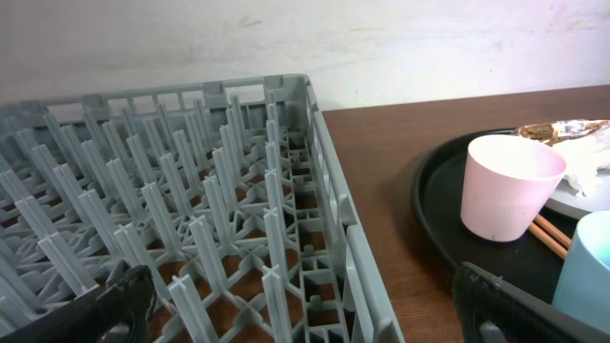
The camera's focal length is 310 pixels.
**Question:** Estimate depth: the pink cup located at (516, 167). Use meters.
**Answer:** Maybe 0.297 m.

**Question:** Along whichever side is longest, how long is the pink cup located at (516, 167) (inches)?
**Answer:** Approximately 4.0 in.

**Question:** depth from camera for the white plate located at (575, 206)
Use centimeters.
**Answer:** Its depth is about 33.0 cm.

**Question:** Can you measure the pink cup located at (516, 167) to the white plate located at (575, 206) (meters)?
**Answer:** Best guess: 0.102 m.

